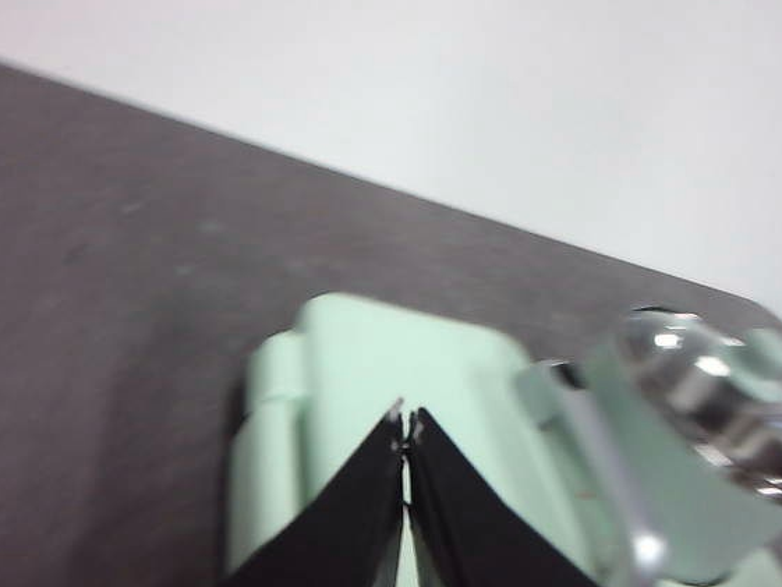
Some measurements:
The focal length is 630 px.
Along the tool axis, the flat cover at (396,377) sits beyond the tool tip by 8.4in.
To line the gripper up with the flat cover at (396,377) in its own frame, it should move 0.3in left and 4.2in down.
